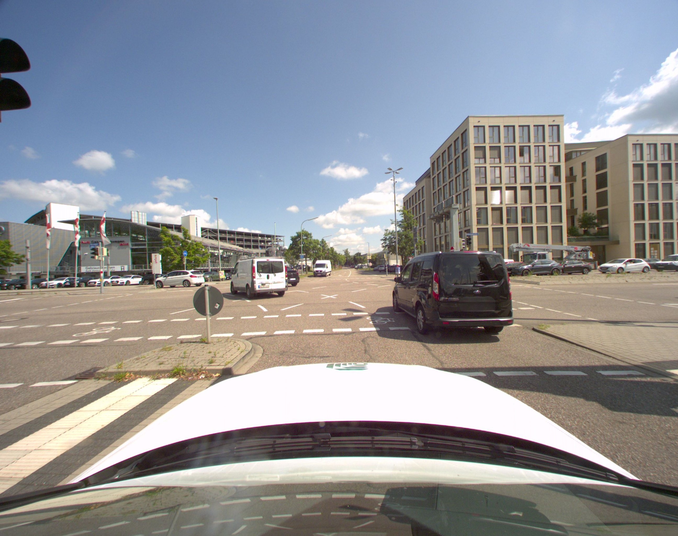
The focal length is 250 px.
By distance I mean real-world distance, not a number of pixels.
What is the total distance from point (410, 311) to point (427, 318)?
1434 millimetres

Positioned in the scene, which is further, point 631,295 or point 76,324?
point 631,295

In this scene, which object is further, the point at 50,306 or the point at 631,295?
the point at 50,306

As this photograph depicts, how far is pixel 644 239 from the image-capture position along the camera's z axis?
45.1m

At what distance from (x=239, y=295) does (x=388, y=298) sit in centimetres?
828

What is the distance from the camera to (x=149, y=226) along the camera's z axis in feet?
154

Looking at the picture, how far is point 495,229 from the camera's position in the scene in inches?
1730

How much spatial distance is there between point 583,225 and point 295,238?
55201 mm

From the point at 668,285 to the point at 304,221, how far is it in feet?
122

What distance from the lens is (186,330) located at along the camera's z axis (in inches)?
260

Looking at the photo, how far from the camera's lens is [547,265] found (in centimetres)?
2166

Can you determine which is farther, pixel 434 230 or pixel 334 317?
pixel 434 230

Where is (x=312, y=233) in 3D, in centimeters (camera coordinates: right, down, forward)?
(-549, -559, 4404)

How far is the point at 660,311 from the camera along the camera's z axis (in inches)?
293

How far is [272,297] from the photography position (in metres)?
12.6

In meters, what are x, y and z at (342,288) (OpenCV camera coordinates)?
(-0.11, 1.39, 16.15)

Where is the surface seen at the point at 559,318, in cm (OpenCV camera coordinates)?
(584, 140, 687)

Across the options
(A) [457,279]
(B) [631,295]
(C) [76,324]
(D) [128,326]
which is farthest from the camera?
(B) [631,295]

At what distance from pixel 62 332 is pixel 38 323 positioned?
276 cm

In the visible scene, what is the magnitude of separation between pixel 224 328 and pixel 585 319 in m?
9.56

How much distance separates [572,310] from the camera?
7.91m

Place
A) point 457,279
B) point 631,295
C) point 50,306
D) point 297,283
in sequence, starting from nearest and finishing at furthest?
point 457,279
point 631,295
point 50,306
point 297,283

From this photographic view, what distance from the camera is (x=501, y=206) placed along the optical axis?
1730 inches
